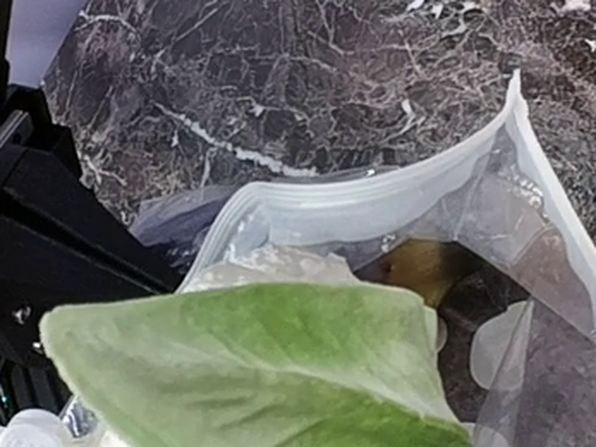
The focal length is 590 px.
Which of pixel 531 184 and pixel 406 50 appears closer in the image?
pixel 531 184

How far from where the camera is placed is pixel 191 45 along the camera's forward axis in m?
0.375

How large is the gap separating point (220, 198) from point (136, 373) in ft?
0.781

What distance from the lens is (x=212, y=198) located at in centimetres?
30.8

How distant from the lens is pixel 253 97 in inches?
12.29

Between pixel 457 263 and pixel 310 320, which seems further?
pixel 457 263

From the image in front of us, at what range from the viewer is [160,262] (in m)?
0.166

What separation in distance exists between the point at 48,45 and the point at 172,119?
33.9cm

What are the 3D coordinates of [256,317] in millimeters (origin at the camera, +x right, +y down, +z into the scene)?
(-6, 13, 79)

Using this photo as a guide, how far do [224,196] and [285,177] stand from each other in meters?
0.041

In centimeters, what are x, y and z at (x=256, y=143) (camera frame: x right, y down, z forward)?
(-2.1, -4.1, 29.8)

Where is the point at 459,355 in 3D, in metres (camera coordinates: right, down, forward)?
(0.054, 0.044, 0.188)

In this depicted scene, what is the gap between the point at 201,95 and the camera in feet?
1.138

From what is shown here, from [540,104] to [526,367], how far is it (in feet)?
0.308

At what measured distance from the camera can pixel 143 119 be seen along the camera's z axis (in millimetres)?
387

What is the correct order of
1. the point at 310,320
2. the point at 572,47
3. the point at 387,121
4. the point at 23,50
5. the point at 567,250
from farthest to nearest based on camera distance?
the point at 23,50 → the point at 387,121 → the point at 572,47 → the point at 567,250 → the point at 310,320

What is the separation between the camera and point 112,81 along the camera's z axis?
0.442 m

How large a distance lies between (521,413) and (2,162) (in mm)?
177

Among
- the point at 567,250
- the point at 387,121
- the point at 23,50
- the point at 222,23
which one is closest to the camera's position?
the point at 567,250

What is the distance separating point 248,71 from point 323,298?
0.848ft

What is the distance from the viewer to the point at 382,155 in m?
0.243

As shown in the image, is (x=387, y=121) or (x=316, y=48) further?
(x=316, y=48)

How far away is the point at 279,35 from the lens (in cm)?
31.3
